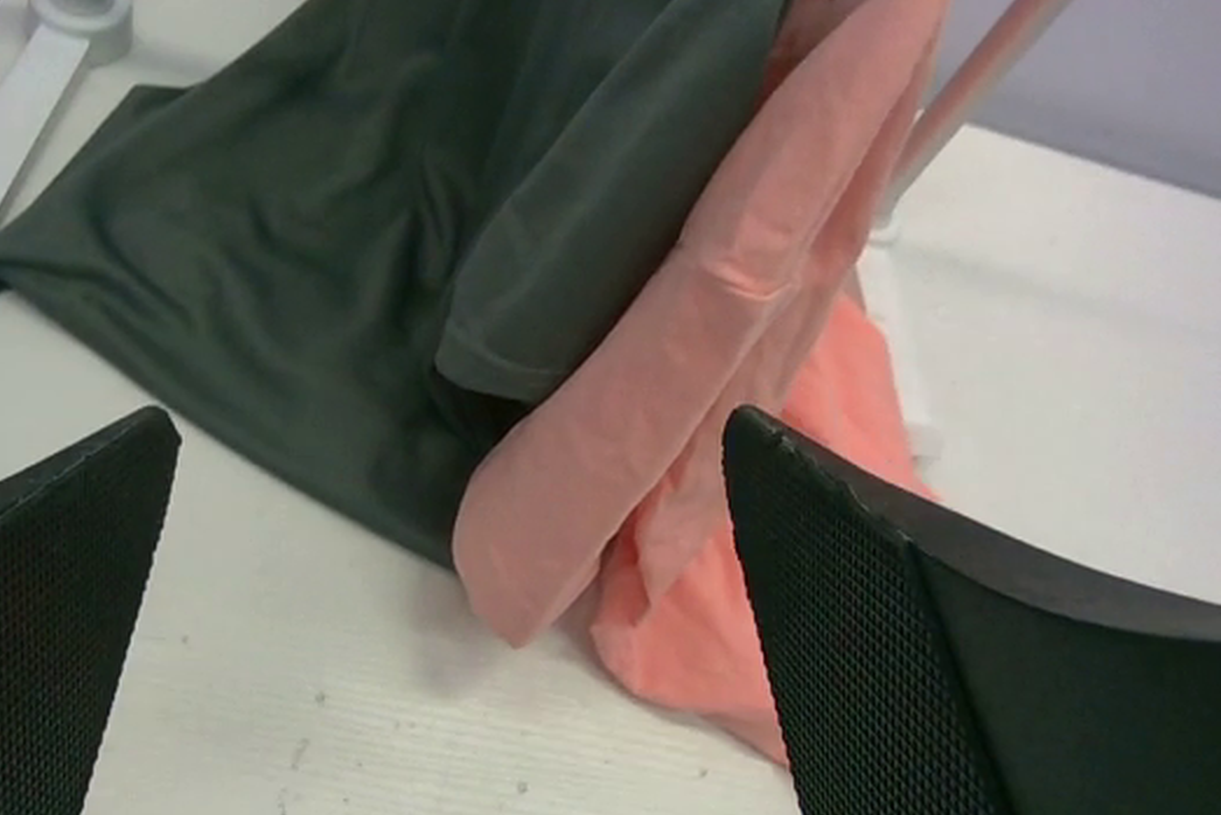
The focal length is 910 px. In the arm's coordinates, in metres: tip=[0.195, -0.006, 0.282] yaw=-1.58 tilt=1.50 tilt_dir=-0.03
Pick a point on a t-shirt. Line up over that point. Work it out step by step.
T-shirt: pixel (351, 246)
Going straight down, the gripper lands at: (281, 791)
Error right in the image: about 0.002 m
Error up in the image: about 0.271 m
Image right, in the arm's axes = (cos(yaw), sin(yaw)) = (cos(-1.58), sin(-1.58)) = (-0.009, -1.000)
Image up, in the arm's axes = (-sin(yaw), cos(yaw)) = (1.000, -0.009)
Move = error right * image right + error up * image up = 0.002 * (-0.009, -1.000) + 0.271 * (1.000, -0.009) = (0.271, -0.004) m
New position = tip + move = (0.195, -0.006) + (0.271, -0.004) = (0.466, -0.010) m
Length of the move = sqrt(0.271^2 + (-0.004)^2) = 0.271 m
Already lined up (within 0.02 m)? 0.271 >= 0.02, so no
